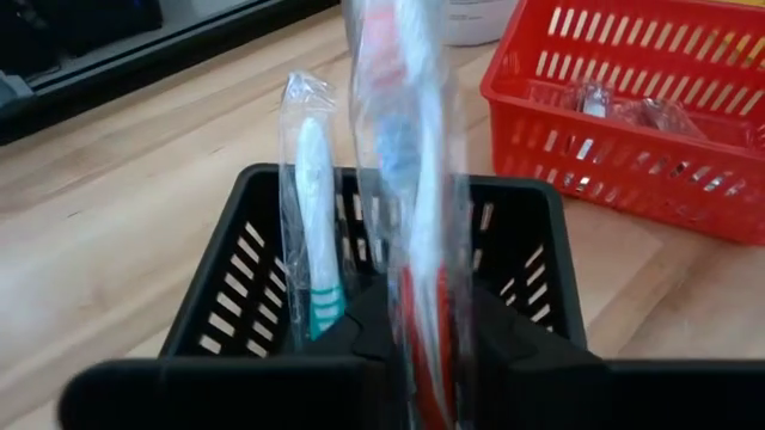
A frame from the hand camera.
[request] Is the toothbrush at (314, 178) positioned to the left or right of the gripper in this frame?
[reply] Left.
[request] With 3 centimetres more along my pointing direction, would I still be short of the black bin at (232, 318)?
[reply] Nope.
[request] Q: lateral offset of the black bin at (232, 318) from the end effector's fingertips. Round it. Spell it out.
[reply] Left by six centimetres.
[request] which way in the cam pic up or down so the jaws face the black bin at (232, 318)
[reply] Down.
